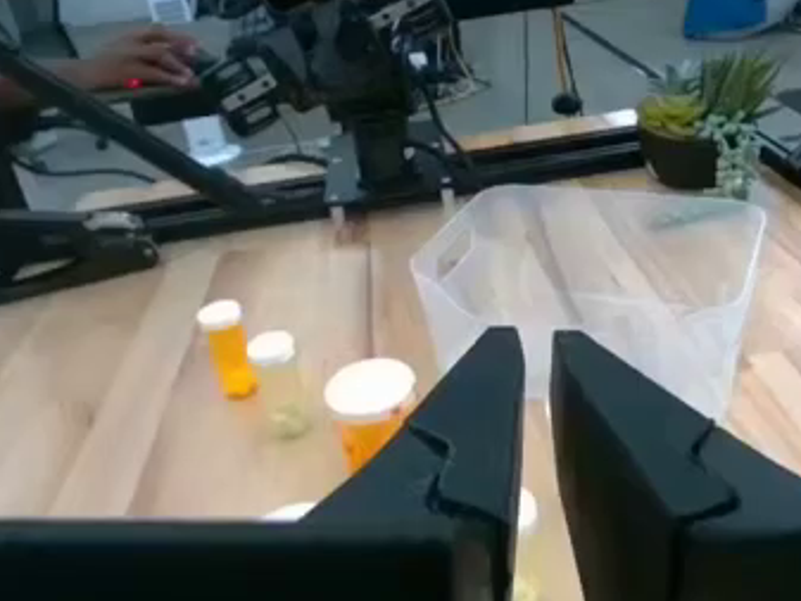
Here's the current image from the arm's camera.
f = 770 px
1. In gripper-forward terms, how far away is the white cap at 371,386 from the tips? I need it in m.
Roughly 0.232 m
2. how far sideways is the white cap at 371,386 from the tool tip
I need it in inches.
2.3 in left
